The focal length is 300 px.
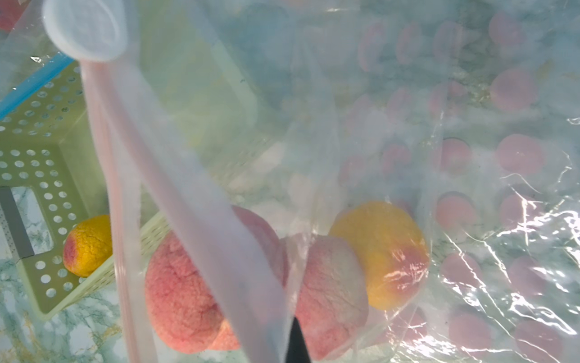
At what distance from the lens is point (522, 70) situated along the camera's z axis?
221 millimetres

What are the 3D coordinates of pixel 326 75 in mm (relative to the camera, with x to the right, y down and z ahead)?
(31, -87, 262)

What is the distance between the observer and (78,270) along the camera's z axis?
0.302m

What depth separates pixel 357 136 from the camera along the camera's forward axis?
10.08 inches

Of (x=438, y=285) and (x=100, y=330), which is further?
(x=100, y=330)

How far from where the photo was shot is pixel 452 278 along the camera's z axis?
0.789 feet

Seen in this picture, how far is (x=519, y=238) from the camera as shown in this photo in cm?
22.6

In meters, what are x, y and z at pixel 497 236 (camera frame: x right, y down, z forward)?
(0.148, 0.036, 0.230)

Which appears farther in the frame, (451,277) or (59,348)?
(59,348)

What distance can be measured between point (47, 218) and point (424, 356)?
1.312 ft

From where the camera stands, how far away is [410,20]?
0.791 ft

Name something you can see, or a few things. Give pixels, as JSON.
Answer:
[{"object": "white slider", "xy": [85, 19]}]

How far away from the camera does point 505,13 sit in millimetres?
222

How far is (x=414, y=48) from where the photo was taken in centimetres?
24.1

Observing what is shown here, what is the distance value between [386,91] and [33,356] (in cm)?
54.0

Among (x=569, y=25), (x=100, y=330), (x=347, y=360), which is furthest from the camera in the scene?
(x=100, y=330)

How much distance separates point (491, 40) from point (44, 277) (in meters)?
0.439

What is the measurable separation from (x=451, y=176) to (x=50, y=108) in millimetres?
418
